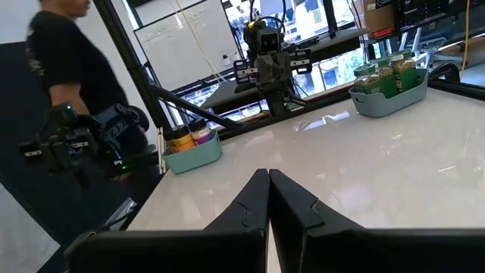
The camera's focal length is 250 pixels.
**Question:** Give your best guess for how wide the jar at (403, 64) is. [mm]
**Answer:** 46 millimeters

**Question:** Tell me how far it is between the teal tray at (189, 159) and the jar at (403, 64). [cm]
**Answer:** 54.6 centimeters

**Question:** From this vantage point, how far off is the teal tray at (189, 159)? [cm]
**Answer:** 63.4 centimeters

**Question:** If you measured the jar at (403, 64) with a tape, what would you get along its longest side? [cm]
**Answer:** 8.5 centimeters

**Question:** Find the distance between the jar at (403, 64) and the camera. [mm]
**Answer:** 536 millimeters

